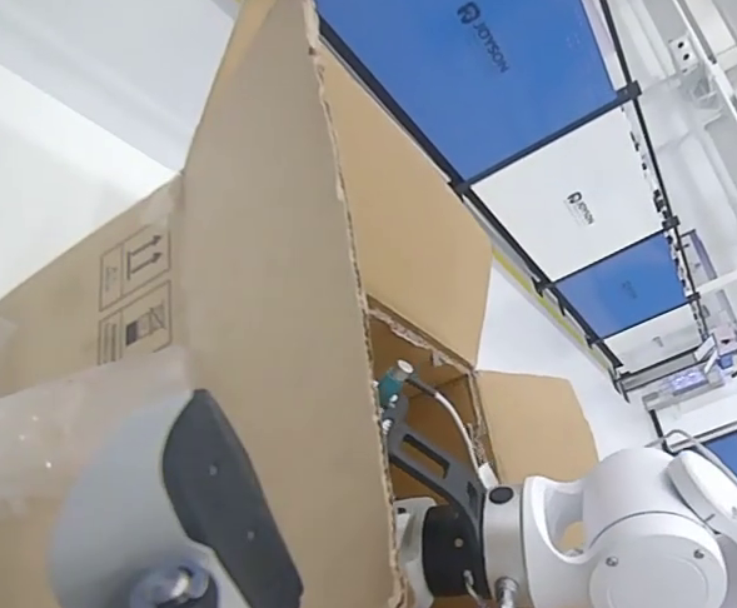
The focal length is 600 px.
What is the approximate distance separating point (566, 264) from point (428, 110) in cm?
161.9

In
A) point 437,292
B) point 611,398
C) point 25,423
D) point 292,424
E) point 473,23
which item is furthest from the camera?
point 611,398

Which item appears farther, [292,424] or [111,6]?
[111,6]

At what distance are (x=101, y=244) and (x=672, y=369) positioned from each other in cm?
598.1

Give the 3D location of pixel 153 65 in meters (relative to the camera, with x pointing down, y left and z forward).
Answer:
(-0.597, 0.535, 1.782)

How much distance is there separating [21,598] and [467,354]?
0.351 meters

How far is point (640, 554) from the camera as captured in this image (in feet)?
0.865

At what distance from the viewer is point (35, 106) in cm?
48.8

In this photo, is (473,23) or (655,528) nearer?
(655,528)

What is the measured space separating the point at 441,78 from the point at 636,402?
14.373 feet

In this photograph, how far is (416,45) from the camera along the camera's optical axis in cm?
268.7

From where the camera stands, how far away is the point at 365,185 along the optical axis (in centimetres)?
41.5

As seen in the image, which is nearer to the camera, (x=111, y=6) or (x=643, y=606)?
(x=643, y=606)

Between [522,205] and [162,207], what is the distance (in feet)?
11.170

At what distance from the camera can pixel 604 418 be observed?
4466 millimetres

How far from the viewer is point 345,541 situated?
14.5 centimetres

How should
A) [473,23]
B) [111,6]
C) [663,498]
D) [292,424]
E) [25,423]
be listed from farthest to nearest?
[473,23] → [111,6] → [663,498] → [25,423] → [292,424]

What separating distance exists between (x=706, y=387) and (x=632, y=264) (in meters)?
2.605

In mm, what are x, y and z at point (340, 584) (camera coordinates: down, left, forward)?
(68, 8, 142)

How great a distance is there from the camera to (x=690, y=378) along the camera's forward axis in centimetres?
562.2

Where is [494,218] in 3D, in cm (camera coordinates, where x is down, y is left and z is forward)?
(-51.2, -74.4, 359.8)

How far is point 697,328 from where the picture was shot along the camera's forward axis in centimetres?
496.2

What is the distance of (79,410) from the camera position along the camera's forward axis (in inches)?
8.68
